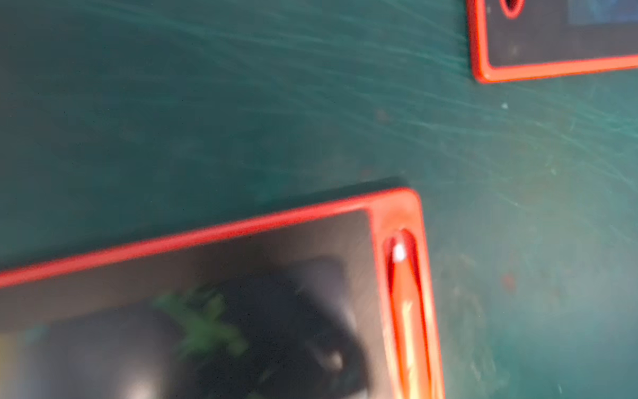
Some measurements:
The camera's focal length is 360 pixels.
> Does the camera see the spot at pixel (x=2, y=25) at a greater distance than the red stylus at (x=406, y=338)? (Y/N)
N
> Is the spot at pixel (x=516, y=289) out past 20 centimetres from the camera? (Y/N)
N
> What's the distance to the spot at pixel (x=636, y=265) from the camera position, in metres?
The spot at pixel (x=636, y=265) appears at a camera distance of 0.114 metres.
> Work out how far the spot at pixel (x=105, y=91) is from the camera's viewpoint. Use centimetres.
Seen from the camera, the spot at pixel (x=105, y=91) lies at a depth of 8.5 centimetres.
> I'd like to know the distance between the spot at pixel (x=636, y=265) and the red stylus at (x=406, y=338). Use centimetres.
Measured point to point, the spot at pixel (x=636, y=265) and the red stylus at (x=406, y=338) are 9.1 centimetres apart.
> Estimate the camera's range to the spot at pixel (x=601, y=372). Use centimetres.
From where the picture was taken, the spot at pixel (x=601, y=372) is about 12.1 centimetres away.
